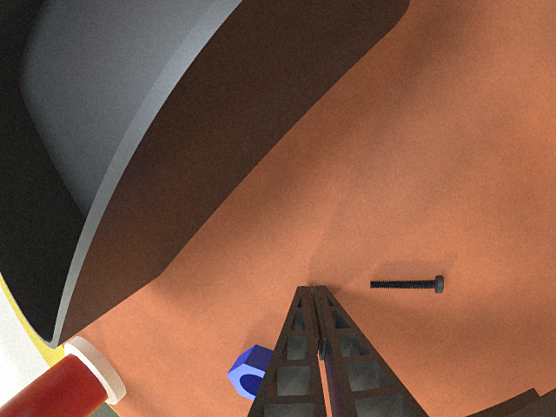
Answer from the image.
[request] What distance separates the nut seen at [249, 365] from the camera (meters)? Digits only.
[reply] 0.132
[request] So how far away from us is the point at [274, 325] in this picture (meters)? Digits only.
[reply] 0.140
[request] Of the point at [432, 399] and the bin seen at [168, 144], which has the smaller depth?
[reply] bin seen at [168, 144]
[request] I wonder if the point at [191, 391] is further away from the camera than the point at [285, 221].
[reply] yes
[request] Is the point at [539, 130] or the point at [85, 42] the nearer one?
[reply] point at [539, 130]
